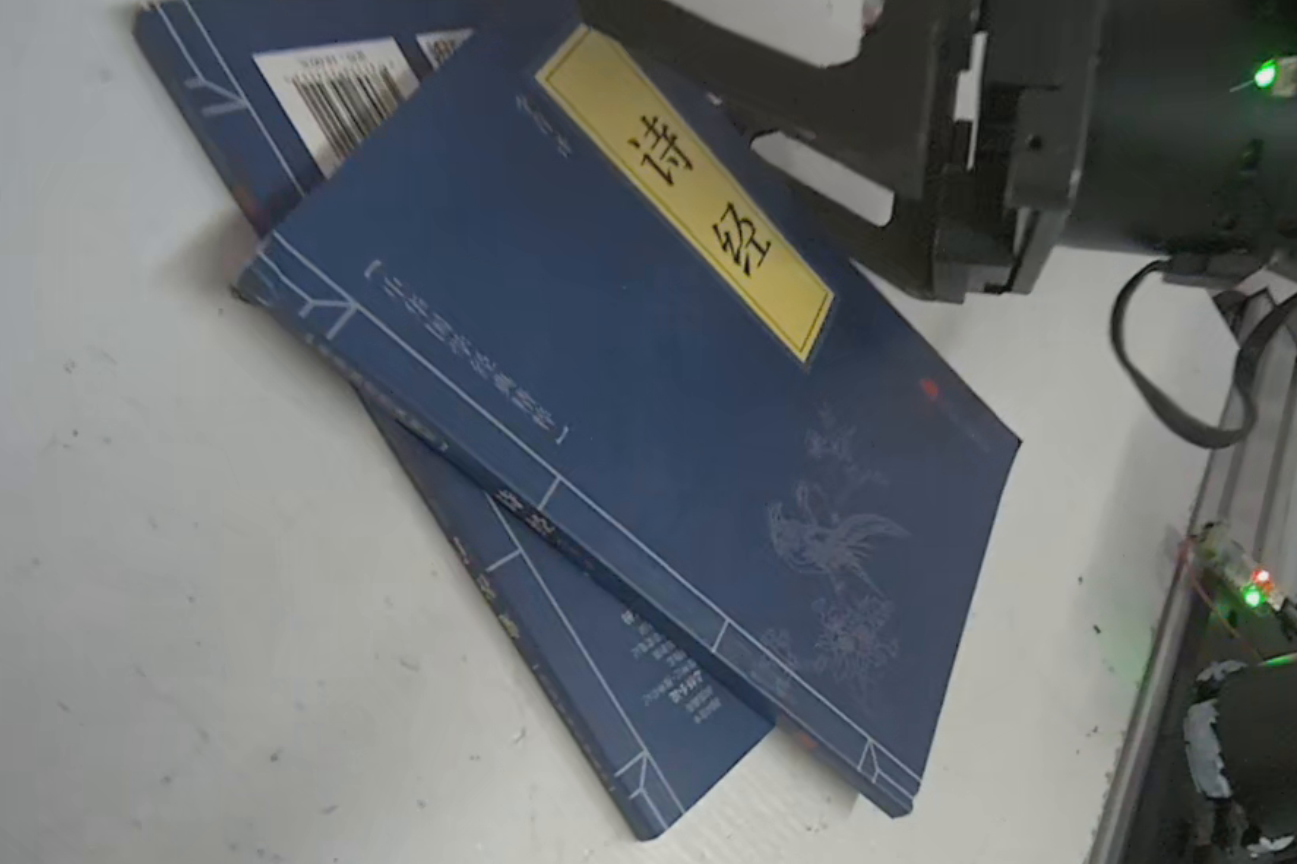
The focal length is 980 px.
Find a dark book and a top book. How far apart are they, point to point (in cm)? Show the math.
Dark book: pixel (287, 70), depth ≈ 22.8 cm
Top book: pixel (550, 272), depth ≈ 23.9 cm
Offset across the image ≈ 7.2 cm
Depth offset = 23.9 - 22.8 = 1.1 cm
Total distance = sqrt(offset across the image^2 + depth offset^2) = sqrt(7.2^2 + 1.1^2) = 7.3 cm
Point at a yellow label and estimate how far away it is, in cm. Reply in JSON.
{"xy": [590, 76], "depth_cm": 26.0}
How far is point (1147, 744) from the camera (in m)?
0.39
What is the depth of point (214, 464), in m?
0.20
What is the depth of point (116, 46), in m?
0.21
